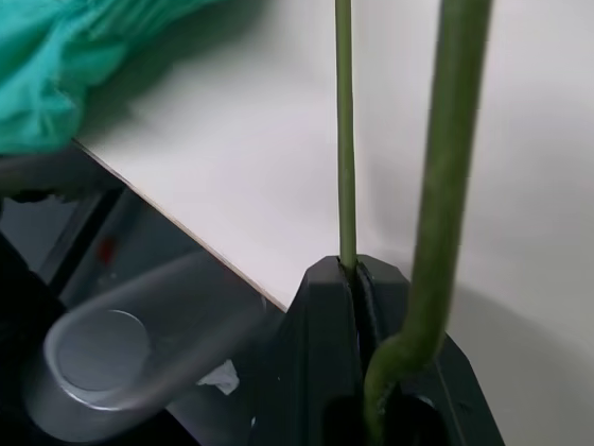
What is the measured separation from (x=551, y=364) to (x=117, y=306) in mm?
271

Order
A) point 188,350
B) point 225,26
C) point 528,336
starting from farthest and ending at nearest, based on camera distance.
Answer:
point 188,350
point 225,26
point 528,336

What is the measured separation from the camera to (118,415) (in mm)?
264

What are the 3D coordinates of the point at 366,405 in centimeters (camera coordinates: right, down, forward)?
(1.0, 2.7, 6.1)

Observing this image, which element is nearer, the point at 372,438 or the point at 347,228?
the point at 372,438

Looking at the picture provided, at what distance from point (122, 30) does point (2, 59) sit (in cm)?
3.7

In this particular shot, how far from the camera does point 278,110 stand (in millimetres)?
119

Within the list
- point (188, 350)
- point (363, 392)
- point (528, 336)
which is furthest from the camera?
point (188, 350)

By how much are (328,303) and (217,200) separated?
64 millimetres

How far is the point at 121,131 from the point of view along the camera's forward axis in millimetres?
136

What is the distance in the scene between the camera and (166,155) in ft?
0.43

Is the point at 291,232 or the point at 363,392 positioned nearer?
the point at 363,392

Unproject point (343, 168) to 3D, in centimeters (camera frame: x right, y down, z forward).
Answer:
(1.1, -1.3, 10.2)

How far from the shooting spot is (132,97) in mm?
134

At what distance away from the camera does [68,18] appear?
11.5cm

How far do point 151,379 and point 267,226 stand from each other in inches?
8.12

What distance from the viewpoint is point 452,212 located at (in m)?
0.06

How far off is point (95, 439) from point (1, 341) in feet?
0.30

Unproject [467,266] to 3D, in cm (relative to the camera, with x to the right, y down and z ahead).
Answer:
(4.1, 1.0, 10.0)

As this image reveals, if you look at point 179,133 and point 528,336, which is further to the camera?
point 179,133

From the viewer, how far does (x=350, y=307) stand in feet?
0.23

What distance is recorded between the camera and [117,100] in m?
0.14

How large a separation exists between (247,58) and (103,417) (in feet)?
0.80
